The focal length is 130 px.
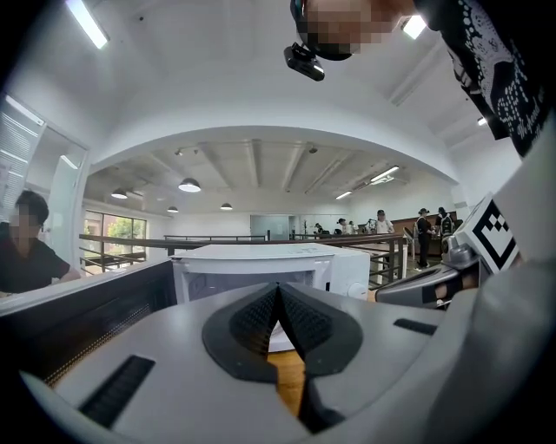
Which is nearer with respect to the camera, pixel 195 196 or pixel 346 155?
pixel 346 155

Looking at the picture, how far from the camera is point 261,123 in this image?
113.4 cm

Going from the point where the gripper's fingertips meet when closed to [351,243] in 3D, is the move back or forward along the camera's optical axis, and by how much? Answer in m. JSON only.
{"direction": "forward", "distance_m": 1.063}

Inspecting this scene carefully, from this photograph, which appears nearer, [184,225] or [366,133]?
[366,133]

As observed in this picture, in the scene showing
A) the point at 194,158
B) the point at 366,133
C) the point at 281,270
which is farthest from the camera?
the point at 194,158

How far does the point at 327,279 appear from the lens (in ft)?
0.87

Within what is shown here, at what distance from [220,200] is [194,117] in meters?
4.00

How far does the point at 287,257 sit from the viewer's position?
0.26 m

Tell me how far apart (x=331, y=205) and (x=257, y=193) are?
2.99m

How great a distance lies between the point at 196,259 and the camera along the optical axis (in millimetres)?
227

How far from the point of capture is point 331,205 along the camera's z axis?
197.96 inches

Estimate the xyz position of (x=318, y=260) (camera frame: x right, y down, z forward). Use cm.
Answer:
(8.7, 8.4, 26.5)

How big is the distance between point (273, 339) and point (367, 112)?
2.53m

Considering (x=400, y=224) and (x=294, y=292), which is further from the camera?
(x=400, y=224)

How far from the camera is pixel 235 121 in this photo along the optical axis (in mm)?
1114

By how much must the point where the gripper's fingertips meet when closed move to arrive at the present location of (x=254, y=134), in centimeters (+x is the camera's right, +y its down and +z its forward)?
(-25.9, -98.9, 113.9)

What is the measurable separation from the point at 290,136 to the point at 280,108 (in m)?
0.34

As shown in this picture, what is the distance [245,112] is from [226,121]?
9.16 inches

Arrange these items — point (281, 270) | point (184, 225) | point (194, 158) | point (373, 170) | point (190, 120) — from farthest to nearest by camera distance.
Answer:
point (184, 225), point (373, 170), point (194, 158), point (190, 120), point (281, 270)

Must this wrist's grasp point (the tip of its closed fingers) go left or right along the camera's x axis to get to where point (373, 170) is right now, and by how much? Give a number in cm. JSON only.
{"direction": "right", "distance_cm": 330.9}

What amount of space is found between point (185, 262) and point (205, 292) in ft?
0.79

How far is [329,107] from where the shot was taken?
1.26 metres

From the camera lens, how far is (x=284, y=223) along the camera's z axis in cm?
532.3

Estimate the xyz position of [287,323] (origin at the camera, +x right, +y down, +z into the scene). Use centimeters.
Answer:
(0.8, 8.1, 8.9)

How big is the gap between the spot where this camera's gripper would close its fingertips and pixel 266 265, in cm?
14.5

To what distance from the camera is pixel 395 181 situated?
137.82 inches

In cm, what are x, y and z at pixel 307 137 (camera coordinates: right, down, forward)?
(34.1, -94.5, 130.3)
